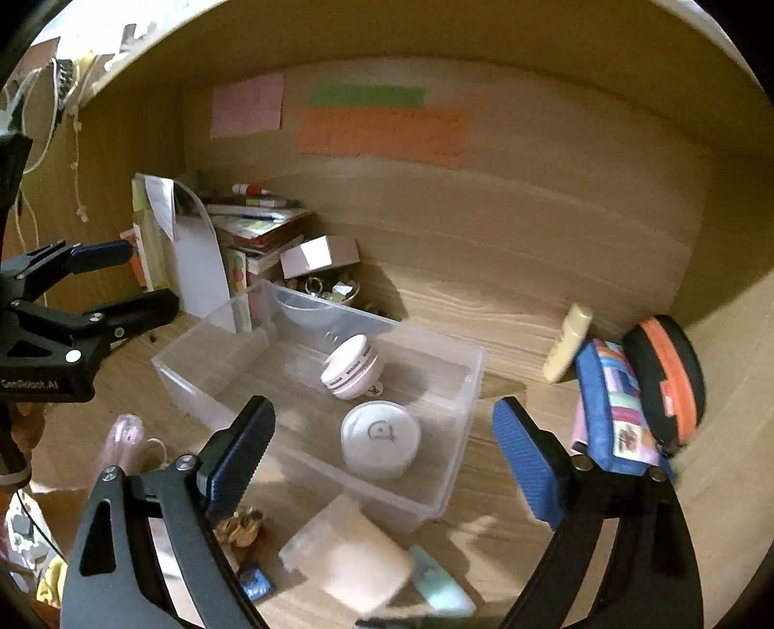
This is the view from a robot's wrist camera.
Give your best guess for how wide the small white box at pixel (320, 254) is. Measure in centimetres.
Approx. 3.7 cm
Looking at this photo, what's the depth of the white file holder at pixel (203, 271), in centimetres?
Approx. 32.8 cm
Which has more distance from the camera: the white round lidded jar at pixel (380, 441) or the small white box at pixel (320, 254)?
The small white box
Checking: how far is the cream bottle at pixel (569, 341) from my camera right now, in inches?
Approx. 11.4 in
